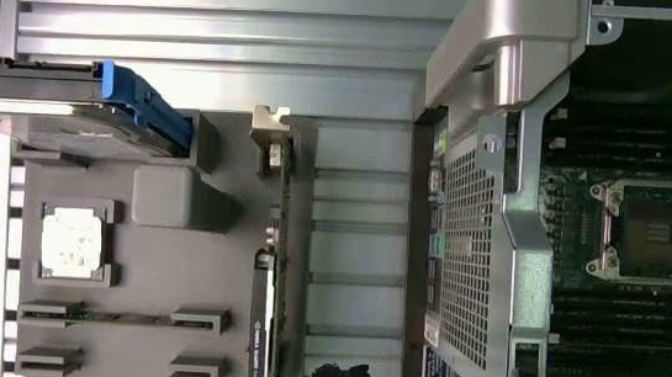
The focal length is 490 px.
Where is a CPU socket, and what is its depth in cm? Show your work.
Position in the image: (656, 243)
Edges: (648, 284), (652, 182)
Span in the image = √((652 - 648)² + (284 - 182)²) = 102 px
Actual span ≈ 7.4 cm
Distance from the camera = focal length · actual span / span in the image = 490 · 7.4 / 102 = 35.5 cm
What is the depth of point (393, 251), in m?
0.368
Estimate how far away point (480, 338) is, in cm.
23.7
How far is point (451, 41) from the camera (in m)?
0.255
